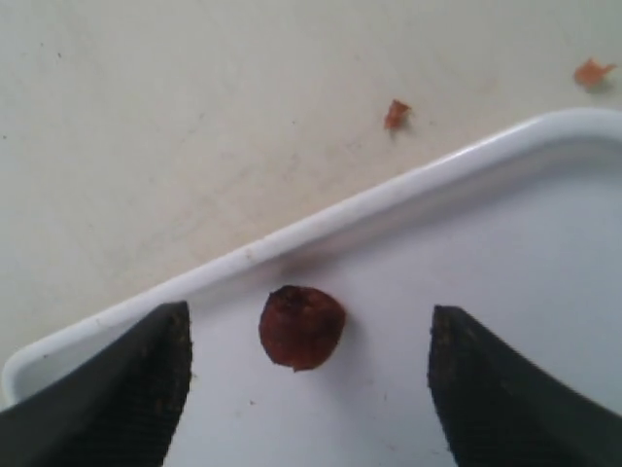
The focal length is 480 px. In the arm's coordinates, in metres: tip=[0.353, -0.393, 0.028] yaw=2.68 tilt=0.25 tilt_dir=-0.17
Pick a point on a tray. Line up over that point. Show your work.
Tray: pixel (503, 231)
Spot straight below the gripper: (341, 268)
Error right in the picture ≈ 0.045 m
Error up in the picture ≈ 0.019 m
Picture right, in the arm's axes = (cos(yaw), sin(yaw)) = (cos(2.68), sin(2.68)) = (-0.895, 0.445)
Picture up, in the arm's axes = (-sin(yaw), cos(yaw)) = (-0.445, -0.895)
Move = error right · picture right + error up · picture up = 0.045 · (-0.895, 0.445) + 0.019 · (-0.445, -0.895) = (-0.049, 0.003) m
New position = tip + move = (0.353, -0.393) + (-0.049, 0.003) = (0.304, -0.390) m
Distance to move = √((-0.049)² + 0.003²) = 0.049 m
Lined up before the move (within 0.02 m)? 0.049 ≥ 0.02, so no
